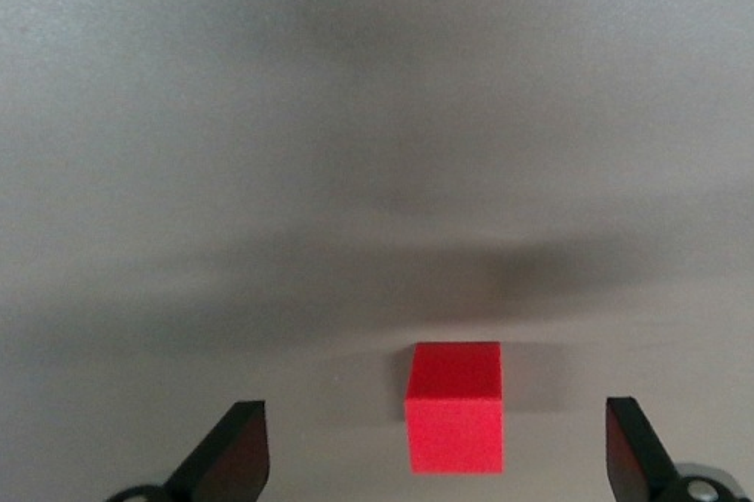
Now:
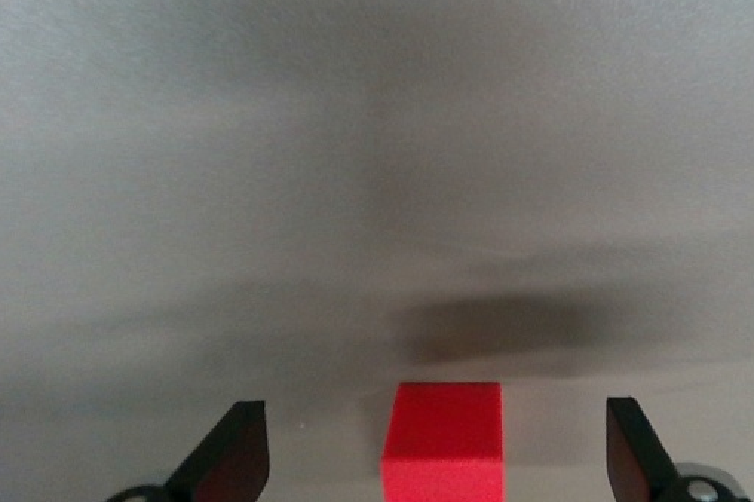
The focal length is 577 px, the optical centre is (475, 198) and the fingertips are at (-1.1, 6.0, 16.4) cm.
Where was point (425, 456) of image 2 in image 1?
[439, 395]
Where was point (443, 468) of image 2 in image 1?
[452, 404]
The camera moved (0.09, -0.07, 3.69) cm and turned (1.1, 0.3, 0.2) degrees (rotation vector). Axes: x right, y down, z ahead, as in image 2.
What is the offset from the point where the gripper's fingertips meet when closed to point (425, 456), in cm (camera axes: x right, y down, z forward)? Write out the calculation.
Match in image 1: (439, 395)
Lens distortion: small
Without the rotation = (439, 395) rotated by (-1.1, -0.3, -0.2) degrees = (436, 408)
Shift in y = 408 - 456 = -48 px
Pixels from centre = 408 - 198 = 210 px
Depth = (focal length * move down - pixels from centre * move ahead) / shift = (577 * (-0.07) - 210 * 3.69) / (-48) = (-40.39 - 774.9) / (-48) = -815.29 / (-48) = 17.0 cm
Right of the camera = (x - centre x) * depth / focal length = (425 - 475) * 17.0 / 577 = -1.5 cm
Down from the camera = (y - centre y) * depth / focal length = (456 - 198) * 17.0 / 577 = 7.6 cm
From the fingertips = (right, down, depth) - fingertips = (-1.5, 7.6, 17.0) - (-1.1, 6.0, 16.4) = (-0.4, 1.6, 0.6) cm
Would closing now pinch that exact spot? maybe
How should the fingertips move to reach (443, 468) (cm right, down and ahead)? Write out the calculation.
Match in image 1: (452, 404)
Lens distortion: small
Without the rotation = (452, 404) rotated by (-1.1, -0.3, -0.2) degrees = (450, 417)
Shift in y = 417 - 468 = -51 px
Pixels from centre = 417 - 198 = 219 px
Depth = (focal length * move down - pixels from centre * move ahead) / shift = (577 * (-0.07) - 219 * 3.69) / (-51) = (-40.39 - 808.11) / (-51) = -848.5 / (-51) = 16.6 cm
Right of the camera = (x - centre x) * depth / focal length = (443 - 475) * 16.6 / 577 = -0.9 cm
Down from the camera = (y - centre y) * depth / focal length = (468 - 198) * 16.6 / 577 = 7.8 cm
From the fingertips = (right, down, depth) - fingertips = (-0.9, 7.8, 16.6) - (-1.1, 6.0, 16.4) = (0.2, 1.8, 0.2) cm
Would closing now pinch that exact spot? no
